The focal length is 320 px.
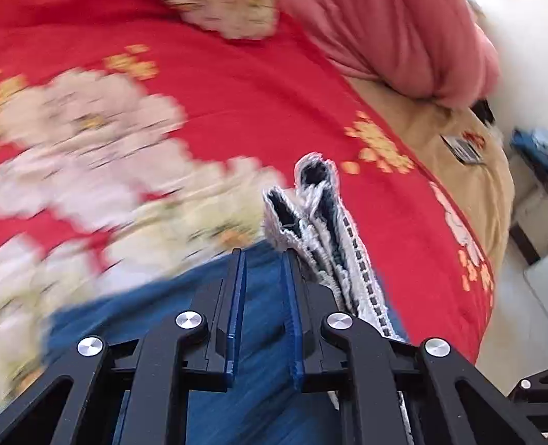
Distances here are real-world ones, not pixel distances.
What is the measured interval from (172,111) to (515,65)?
1.928m

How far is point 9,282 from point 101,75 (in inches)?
7.91

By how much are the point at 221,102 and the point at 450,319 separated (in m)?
0.303

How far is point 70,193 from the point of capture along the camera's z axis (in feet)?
0.572

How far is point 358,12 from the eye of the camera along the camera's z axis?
0.410 meters

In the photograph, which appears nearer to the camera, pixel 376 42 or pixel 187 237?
pixel 187 237

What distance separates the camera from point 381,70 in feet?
1.611

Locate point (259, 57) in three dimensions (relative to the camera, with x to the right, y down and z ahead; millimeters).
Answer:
(-17, -203, 356)

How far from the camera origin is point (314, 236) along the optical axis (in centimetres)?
11.8

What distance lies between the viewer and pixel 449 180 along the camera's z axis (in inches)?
17.39

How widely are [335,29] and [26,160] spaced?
1.552ft

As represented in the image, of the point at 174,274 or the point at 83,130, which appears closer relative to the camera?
the point at 174,274

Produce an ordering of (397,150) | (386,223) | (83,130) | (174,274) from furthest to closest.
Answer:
(397,150), (386,223), (83,130), (174,274)

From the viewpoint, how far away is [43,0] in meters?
0.216

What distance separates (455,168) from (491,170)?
0.186m

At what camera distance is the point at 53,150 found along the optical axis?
0.181 m

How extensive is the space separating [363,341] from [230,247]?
0.145 meters

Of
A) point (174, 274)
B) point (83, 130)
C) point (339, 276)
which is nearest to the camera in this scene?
point (339, 276)

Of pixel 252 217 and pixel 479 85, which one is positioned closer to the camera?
pixel 252 217

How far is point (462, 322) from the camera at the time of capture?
10.51 inches

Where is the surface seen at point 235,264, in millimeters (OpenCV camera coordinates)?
(-12, 14, 104)

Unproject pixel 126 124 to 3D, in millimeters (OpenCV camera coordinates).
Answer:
(-116, -75, 224)

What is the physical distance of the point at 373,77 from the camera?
522mm
